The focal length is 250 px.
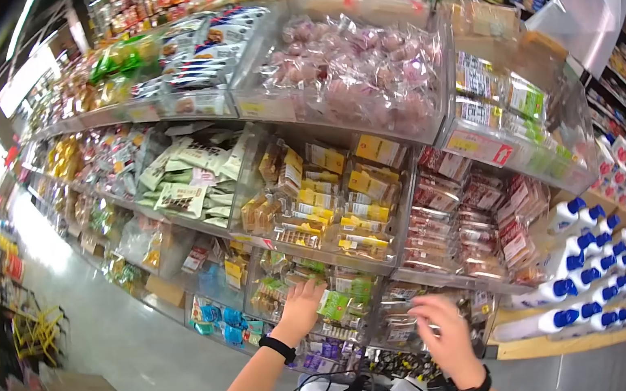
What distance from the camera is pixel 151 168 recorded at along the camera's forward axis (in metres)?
0.513

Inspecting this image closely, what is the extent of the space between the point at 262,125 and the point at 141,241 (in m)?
0.587

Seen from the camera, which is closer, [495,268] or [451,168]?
[495,268]

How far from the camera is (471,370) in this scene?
0.748 ft

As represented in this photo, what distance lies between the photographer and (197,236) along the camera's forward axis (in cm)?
80.4

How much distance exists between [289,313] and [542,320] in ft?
1.698

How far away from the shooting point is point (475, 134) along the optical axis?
0.889 feet

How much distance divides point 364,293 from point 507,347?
442mm

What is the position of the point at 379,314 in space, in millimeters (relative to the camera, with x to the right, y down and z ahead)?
(153, 277, 523)

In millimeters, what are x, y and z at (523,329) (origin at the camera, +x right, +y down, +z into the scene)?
(439, 277, 327)

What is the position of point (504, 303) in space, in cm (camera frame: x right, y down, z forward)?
(48.9, 26.9, 45.6)

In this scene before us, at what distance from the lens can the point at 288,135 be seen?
1.815 ft

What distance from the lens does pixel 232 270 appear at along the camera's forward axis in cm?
64.9

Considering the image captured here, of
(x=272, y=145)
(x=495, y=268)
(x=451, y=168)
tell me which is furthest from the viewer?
(x=272, y=145)

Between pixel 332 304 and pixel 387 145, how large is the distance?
0.352 m

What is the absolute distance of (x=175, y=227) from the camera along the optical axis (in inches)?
27.56

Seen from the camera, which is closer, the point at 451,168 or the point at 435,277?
the point at 435,277

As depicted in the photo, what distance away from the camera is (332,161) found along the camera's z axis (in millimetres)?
529

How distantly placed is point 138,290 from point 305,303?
33.19 inches

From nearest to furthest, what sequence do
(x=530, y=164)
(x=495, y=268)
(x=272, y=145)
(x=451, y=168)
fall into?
1. (x=530, y=164)
2. (x=495, y=268)
3. (x=451, y=168)
4. (x=272, y=145)

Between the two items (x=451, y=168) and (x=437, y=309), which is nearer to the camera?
(x=437, y=309)

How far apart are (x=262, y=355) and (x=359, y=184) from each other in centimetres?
37.3

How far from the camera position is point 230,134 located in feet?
1.824
